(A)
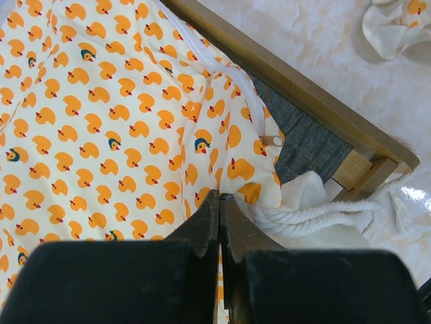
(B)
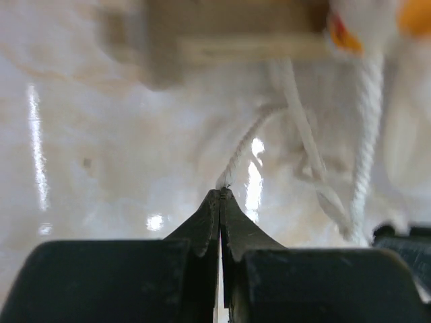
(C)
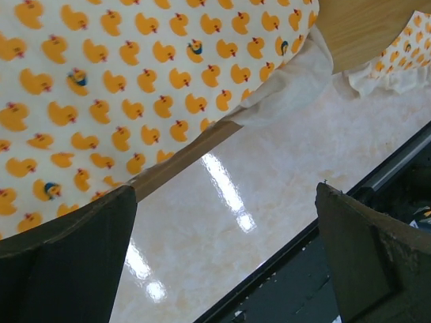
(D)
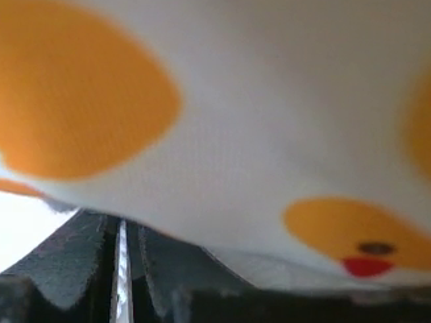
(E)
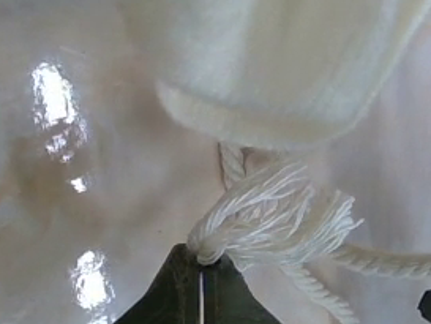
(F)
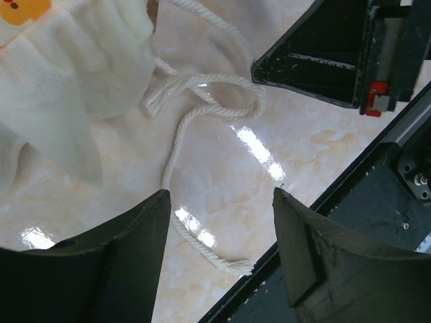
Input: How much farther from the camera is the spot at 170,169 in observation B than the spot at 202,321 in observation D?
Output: 139 millimetres.
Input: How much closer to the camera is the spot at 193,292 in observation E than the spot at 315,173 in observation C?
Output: 318 millimetres.
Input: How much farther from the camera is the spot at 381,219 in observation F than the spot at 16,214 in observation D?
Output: 126 millimetres.
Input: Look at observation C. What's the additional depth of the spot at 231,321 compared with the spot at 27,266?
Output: 304 millimetres.
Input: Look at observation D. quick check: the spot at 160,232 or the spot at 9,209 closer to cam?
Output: The spot at 160,232.
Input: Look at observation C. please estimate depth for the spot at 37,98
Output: 189 millimetres.
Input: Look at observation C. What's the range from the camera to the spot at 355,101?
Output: 456 millimetres.
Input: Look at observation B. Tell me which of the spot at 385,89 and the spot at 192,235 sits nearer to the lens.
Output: The spot at 192,235.
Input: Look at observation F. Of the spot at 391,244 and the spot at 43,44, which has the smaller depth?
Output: The spot at 43,44.
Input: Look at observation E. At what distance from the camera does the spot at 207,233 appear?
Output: 140 millimetres.
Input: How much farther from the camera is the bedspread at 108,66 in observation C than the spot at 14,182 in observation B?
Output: 56 millimetres.
